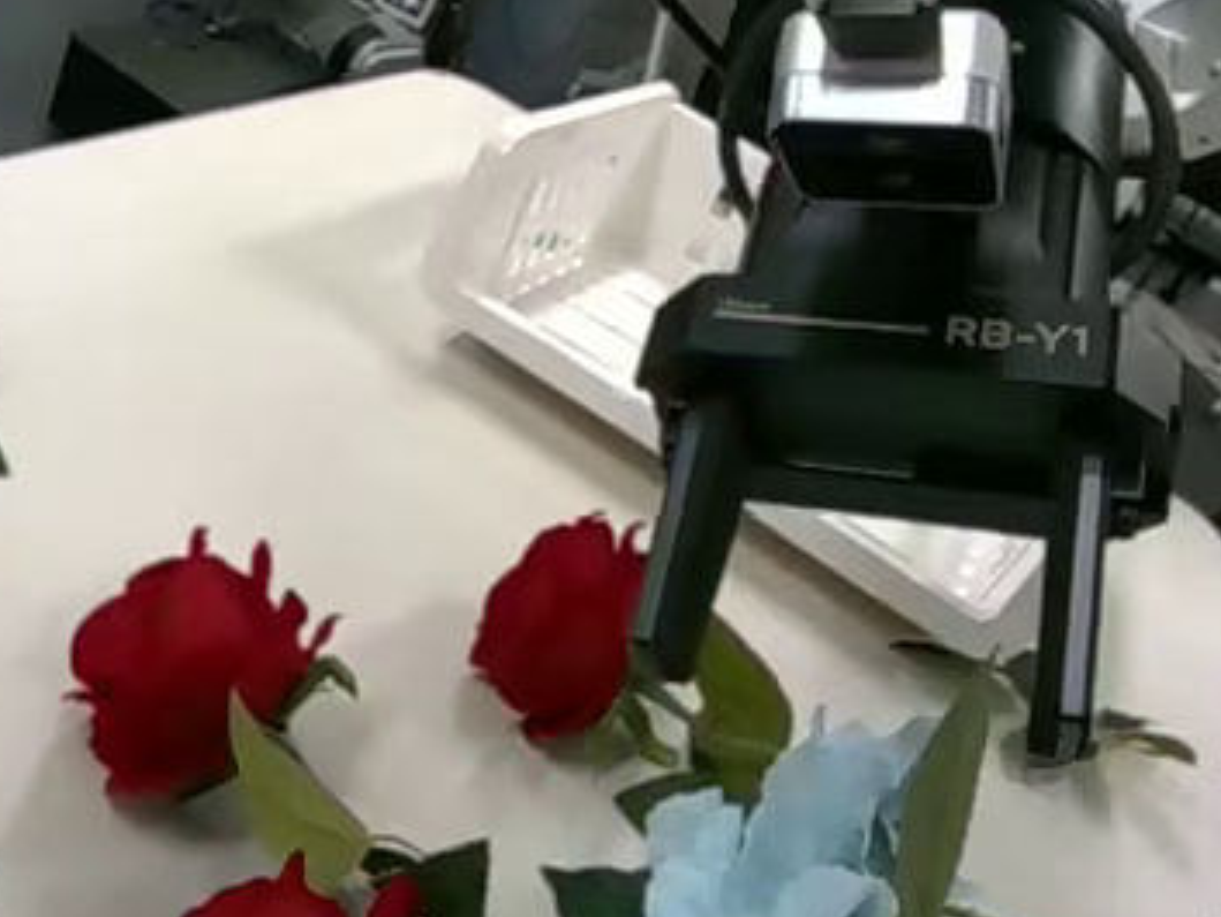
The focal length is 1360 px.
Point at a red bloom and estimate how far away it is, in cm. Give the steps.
Position in the image: (160, 676)
Endpoints: (96, 752), (268, 597)
Apparent size = √((268 - 96)² + (752 - 597)²) = 232 px
True size ≈ 6.5 cm
Depth = focal length × true size / apparent size = 1360 × 6.5 / 232 = 38.1 cm
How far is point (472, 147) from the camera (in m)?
1.008
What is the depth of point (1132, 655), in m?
0.771
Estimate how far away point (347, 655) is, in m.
0.504
